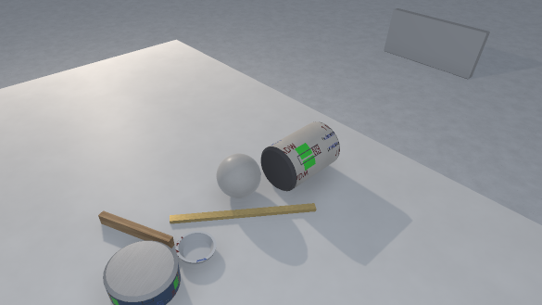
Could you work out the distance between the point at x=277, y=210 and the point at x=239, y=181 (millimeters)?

Approximately 71mm.

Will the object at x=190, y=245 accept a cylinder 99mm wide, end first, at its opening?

No.

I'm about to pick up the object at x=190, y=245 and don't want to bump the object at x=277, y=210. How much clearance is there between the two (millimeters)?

Approximately 28mm.

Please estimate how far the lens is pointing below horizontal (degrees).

Approximately 36°.

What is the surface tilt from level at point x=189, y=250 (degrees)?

Approximately 1°.

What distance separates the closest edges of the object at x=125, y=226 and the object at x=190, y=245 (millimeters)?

Approximately 7mm.

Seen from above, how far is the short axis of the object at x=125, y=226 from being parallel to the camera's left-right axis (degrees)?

Approximately 70°.

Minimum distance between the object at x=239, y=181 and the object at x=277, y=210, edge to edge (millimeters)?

Approximately 17mm.

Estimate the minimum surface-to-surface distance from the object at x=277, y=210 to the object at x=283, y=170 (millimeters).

Approximately 24mm.

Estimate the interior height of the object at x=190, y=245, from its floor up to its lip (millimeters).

Approximately 9mm.

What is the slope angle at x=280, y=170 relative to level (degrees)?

Approximately 90°.

